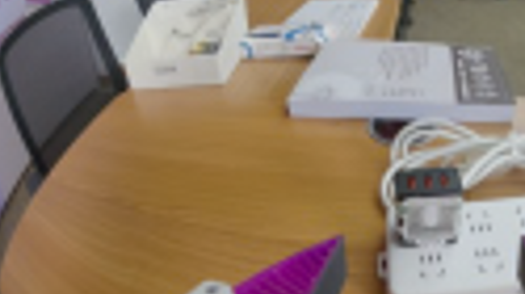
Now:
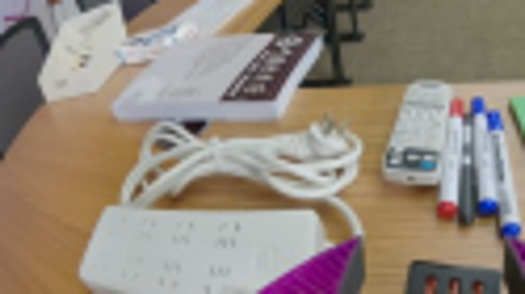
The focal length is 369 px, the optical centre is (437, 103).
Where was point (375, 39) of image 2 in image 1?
hidden
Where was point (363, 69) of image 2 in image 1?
hidden
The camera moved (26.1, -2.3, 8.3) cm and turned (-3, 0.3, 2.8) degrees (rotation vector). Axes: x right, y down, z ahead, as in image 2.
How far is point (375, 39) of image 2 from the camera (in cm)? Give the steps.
Match in image 1: hidden, so can't triangulate
Depth ≈ 231.3 cm
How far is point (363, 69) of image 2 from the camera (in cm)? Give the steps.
Match in image 1: hidden, so can't triangulate
Depth ≈ 200.3 cm
